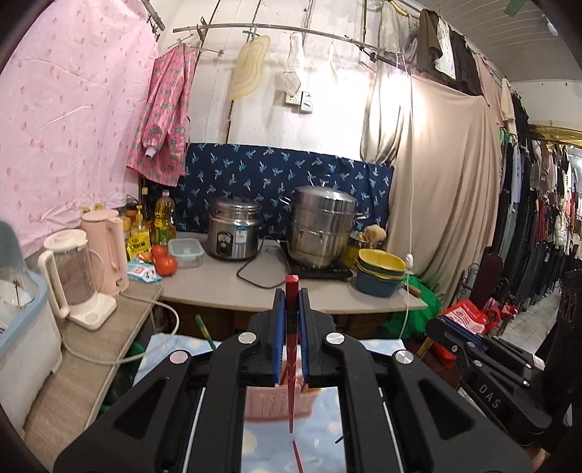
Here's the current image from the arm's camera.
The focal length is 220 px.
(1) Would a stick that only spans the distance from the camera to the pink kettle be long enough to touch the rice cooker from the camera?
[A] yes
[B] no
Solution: [B]
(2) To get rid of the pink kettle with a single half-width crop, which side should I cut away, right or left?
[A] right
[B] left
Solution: [B]
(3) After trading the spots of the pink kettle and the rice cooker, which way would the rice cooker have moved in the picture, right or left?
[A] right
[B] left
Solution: [B]
